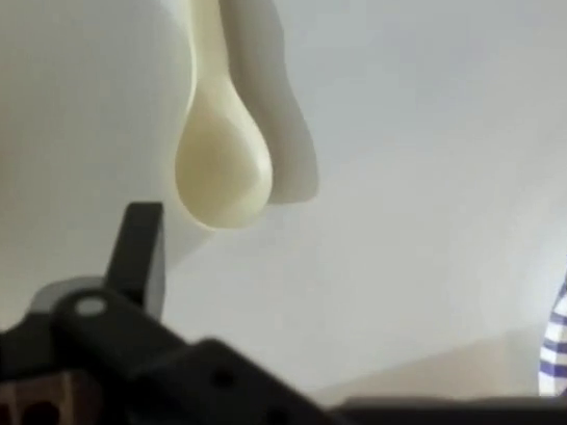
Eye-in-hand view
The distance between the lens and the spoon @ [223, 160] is twenty-eight centimetres.
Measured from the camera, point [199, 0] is twenty-six centimetres away.
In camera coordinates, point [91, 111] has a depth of twenty-seven centimetres.
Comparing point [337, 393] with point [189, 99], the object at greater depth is point [337, 393].
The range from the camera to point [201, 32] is twenty-six centimetres.
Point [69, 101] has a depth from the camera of twenty-six centimetres.
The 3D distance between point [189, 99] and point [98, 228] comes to six centimetres.
